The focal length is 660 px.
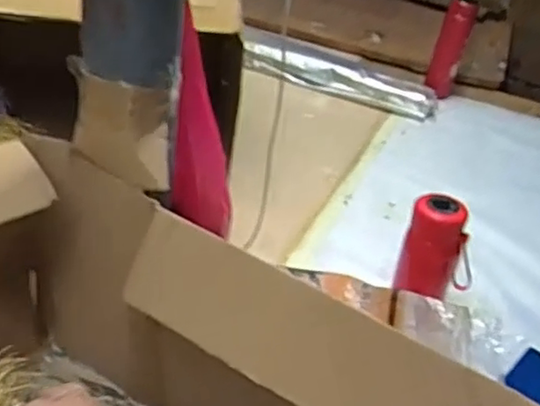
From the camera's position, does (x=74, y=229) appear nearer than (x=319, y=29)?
Yes

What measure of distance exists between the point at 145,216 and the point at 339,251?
68.8cm

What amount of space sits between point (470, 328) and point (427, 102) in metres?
0.848

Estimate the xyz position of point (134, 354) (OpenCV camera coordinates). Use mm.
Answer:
(-147, 163, 706)

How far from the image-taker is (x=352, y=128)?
143.4cm

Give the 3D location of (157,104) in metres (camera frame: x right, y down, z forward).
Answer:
(-0.101, -0.089, 0.593)

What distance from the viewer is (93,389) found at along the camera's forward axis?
0.750 m

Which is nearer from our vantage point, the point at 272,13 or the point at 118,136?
the point at 118,136

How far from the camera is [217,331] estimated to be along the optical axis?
551mm

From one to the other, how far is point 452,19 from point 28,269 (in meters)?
1.199

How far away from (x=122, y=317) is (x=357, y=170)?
67.3cm

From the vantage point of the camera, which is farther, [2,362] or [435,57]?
[435,57]

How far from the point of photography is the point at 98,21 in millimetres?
543

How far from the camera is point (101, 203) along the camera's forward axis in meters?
0.627

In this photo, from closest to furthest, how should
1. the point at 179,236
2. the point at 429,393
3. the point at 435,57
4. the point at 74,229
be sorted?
the point at 429,393
the point at 179,236
the point at 74,229
the point at 435,57

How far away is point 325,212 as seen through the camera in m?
1.125

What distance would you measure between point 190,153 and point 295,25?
147.1cm

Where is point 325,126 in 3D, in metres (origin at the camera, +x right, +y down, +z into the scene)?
(0.121, -0.166, 1.428)

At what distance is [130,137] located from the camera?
58.9 cm

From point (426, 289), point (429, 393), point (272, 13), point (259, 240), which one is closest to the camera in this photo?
point (429, 393)

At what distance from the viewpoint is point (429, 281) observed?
0.871m

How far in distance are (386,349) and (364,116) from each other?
1053 millimetres

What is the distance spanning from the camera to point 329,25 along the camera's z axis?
202.8cm
